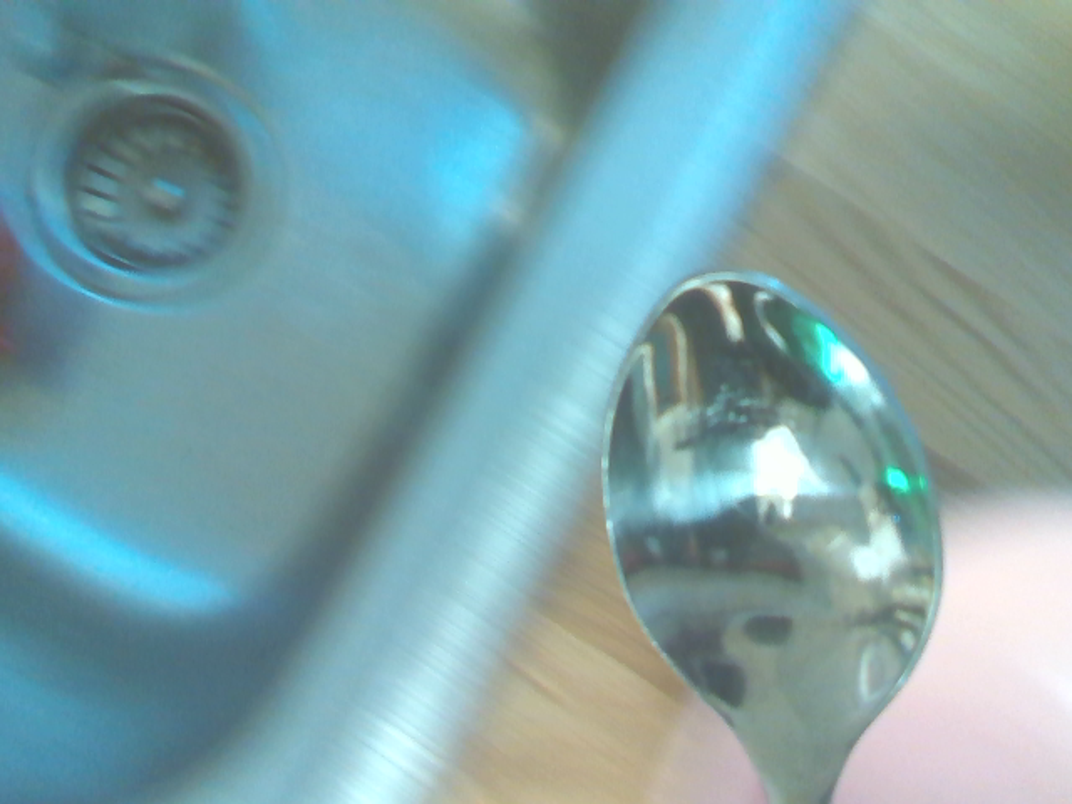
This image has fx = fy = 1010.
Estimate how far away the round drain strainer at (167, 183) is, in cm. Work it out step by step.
Real span ≈ 8.0 cm
Endpoints: (66, 183), (240, 183)
Span in pixels = 240 - 66 = 174 px
Depth = focal length · real span / span in pixels = 1010 · 8.0 / 174 = 46.4 cm
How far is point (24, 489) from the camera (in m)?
0.476
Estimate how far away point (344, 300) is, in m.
0.485
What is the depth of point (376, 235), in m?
0.487
